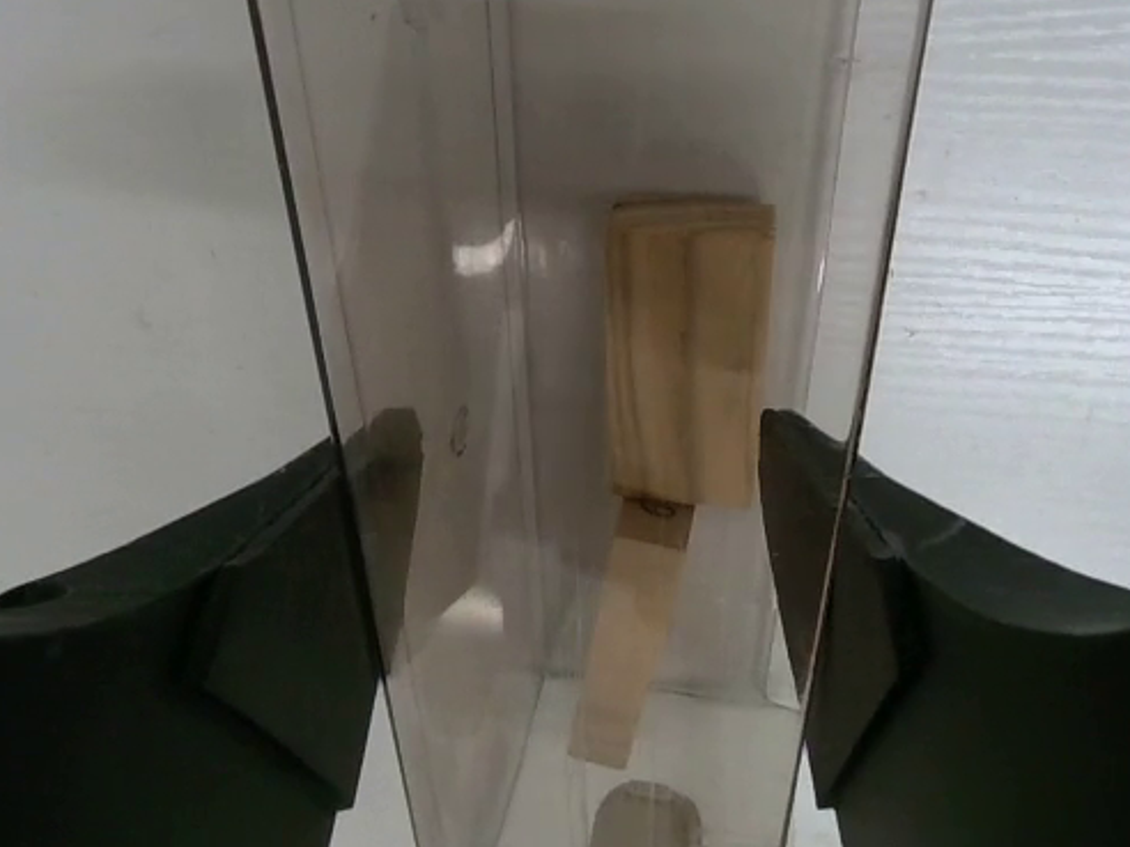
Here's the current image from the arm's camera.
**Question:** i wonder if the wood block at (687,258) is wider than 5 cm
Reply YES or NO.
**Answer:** NO

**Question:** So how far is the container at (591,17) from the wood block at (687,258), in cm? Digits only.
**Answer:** 4.4

